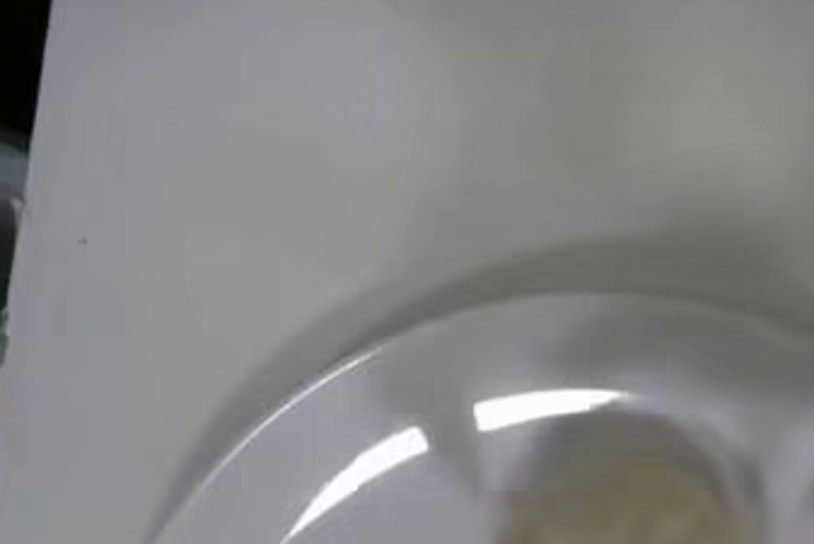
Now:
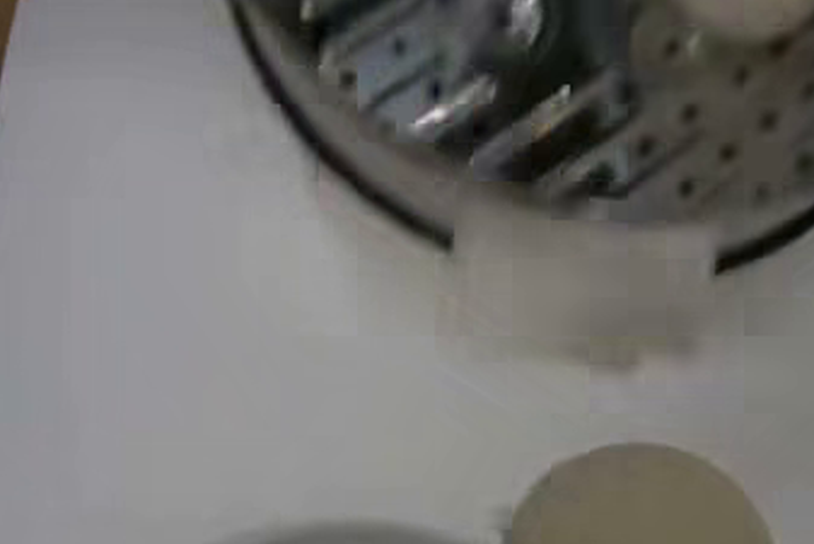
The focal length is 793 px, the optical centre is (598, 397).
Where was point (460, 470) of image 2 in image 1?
[811, 164]
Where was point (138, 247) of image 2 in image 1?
out of view
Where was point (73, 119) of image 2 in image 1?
out of view
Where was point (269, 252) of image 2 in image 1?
out of view
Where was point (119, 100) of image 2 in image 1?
out of view
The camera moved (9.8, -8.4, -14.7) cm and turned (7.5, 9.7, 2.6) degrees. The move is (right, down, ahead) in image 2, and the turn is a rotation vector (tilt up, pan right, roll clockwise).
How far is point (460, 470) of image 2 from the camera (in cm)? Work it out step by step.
In image 1: (811, 164)
Lens distortion: small
With the camera's turn undone = (811, 164) rotated by (-7.5, -9.7, -2.6) degrees = (660, 272)
Parallax in x = 660 - 460 = 200 px
Pixels from centre = 660 - 598 = 62 px
Depth = (focal length * move right - pixels from centre * move ahead) / parallax = (793 * 9.8 - 62 * (-14.7)) / 200 = (7771.4 - (-911.4)) / 200 = 8682.8 / 200 = 43.4 cm
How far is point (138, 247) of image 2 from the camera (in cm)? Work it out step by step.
In image 1: out of view, so can't triangulate
Depth ~ 42.2 cm
